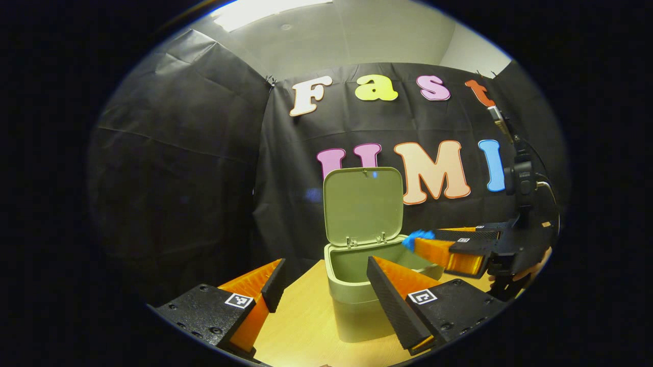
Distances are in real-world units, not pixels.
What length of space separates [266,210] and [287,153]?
0.360 meters

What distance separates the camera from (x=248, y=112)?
710 mm

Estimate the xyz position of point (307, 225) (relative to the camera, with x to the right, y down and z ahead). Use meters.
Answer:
(-0.091, 0.224, 0.796)

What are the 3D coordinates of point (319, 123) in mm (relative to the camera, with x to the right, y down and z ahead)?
(-32, -367, 774)

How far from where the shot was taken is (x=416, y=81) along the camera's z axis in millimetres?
622

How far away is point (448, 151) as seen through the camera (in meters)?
0.560

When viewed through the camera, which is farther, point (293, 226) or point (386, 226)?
point (293, 226)

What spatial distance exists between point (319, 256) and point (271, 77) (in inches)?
53.43

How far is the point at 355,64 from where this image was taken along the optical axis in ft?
2.421

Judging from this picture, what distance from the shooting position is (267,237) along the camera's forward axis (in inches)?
31.45

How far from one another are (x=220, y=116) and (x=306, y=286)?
81.0cm

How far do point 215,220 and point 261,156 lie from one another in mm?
466

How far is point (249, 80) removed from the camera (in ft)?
2.167

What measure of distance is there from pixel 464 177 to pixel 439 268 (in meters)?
0.585

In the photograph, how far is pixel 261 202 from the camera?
0.811 meters

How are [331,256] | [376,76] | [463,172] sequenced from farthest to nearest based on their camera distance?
[376,76] → [463,172] → [331,256]

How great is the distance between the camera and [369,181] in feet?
1.145

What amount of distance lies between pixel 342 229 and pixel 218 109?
70.5cm

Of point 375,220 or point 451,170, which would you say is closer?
point 375,220

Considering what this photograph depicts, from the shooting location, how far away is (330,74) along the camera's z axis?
30.68 inches

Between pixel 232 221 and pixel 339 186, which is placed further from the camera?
pixel 232 221

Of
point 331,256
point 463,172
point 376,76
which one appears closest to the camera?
point 331,256

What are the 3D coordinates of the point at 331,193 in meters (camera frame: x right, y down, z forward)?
(0.012, 0.017, 0.344)
